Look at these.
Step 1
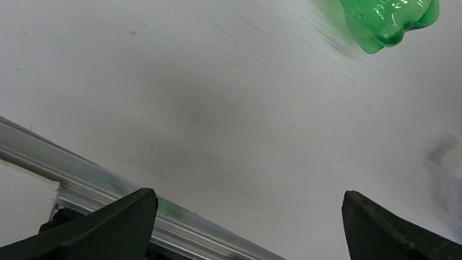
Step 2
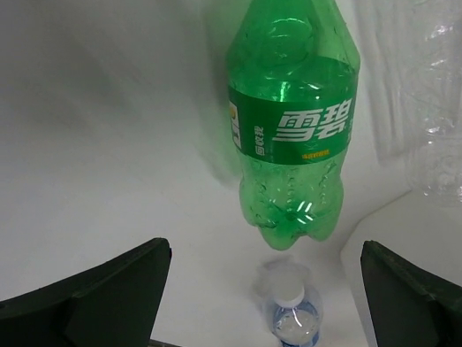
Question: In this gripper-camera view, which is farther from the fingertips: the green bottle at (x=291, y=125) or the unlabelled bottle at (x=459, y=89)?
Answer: the unlabelled bottle

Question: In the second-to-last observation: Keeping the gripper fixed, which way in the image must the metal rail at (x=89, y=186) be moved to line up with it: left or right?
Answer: right

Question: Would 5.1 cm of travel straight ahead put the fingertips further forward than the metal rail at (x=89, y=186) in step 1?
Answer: no

